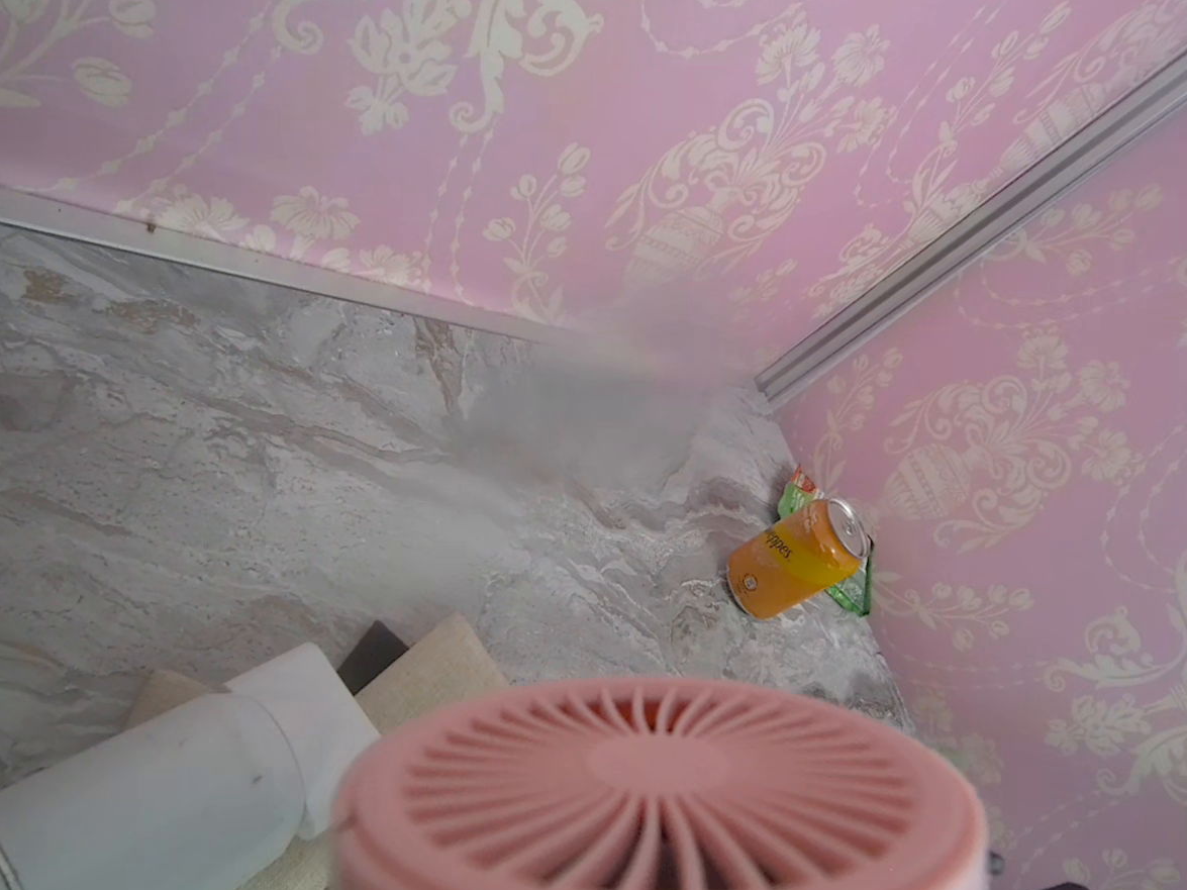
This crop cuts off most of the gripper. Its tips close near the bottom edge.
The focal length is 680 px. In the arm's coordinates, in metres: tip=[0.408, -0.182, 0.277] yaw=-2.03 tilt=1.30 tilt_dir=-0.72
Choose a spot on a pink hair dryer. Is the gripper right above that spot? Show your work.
Pink hair dryer: pixel (705, 825)
Where the gripper would land: (654, 874)
Error right in the picture ≈ -0.017 m (as if seen from straight overhead; perspective puts the point's pixel right of the landing spot)
Error up in the picture ≈ -0.004 m
Picture right, in the arm's axes = (cos(yaw), sin(yaw)) = (cos(-2.03), sin(-2.03)) = (-0.443, -0.896)
Picture up, in the arm's axes = (-sin(yaw), cos(yaw)) = (0.896, -0.443)
Move = error right × picture right + error up × picture up = -0.017 × (-0.443, -0.896) + (-0.004) × (0.896, -0.443) = (0.004, 0.017) m
Goal = tip + move = (0.408, -0.182) + (0.004, 0.017) = (0.412, -0.165) m
Distance to move = √(0.004² + 0.017²) = 0.017 m
Lined up (within 0.02 m)? 0.017 < 0.02, so yes
